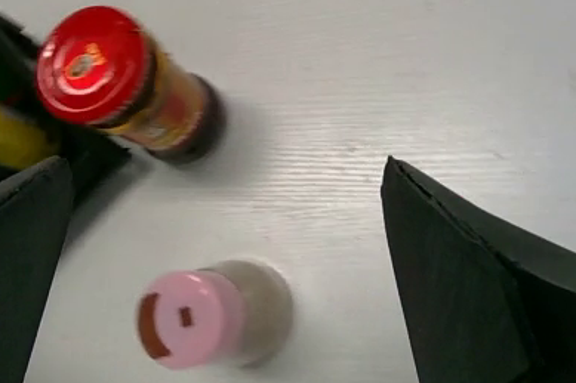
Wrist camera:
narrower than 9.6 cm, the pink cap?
Yes
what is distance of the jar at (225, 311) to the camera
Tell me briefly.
28.4 cm, roughly.
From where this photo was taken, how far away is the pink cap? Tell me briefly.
Around 28.3 cm.
